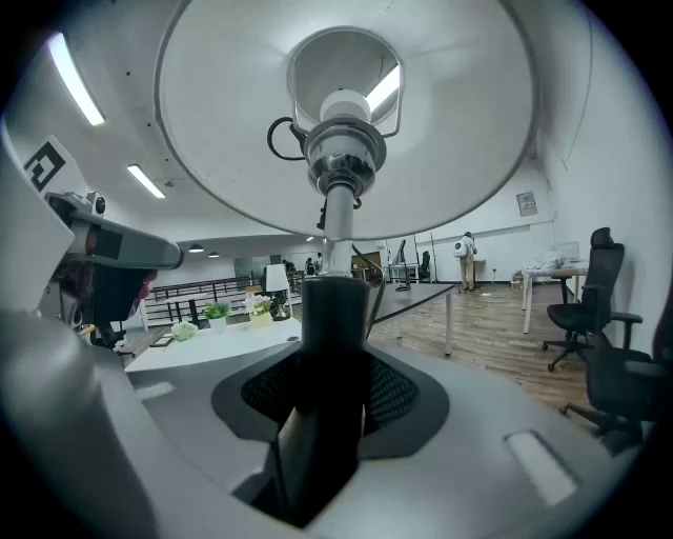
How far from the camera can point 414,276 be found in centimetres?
463.2

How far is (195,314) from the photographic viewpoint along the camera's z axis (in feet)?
8.390

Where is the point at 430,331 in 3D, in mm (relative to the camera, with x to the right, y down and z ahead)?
(1328, 882, 1920)

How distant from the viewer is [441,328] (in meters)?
1.896

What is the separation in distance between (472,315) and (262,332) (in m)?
2.874

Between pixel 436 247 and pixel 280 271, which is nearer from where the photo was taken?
pixel 280 271

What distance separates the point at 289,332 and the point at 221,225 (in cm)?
406.2

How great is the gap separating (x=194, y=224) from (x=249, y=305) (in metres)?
4.022

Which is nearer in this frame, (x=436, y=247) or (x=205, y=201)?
(x=205, y=201)

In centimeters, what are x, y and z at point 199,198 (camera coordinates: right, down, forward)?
(-346.8, -176.6, 318.1)

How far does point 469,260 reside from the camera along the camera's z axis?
10.175 feet

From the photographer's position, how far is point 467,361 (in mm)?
1125

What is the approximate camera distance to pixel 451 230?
3938 millimetres

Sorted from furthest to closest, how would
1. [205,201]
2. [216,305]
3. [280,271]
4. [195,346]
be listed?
1. [205,201]
2. [280,271]
3. [216,305]
4. [195,346]

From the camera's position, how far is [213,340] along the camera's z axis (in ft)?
2.166

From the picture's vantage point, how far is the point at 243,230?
3.789m

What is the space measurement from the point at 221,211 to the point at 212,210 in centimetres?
22.4

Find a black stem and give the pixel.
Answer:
(333, 336)
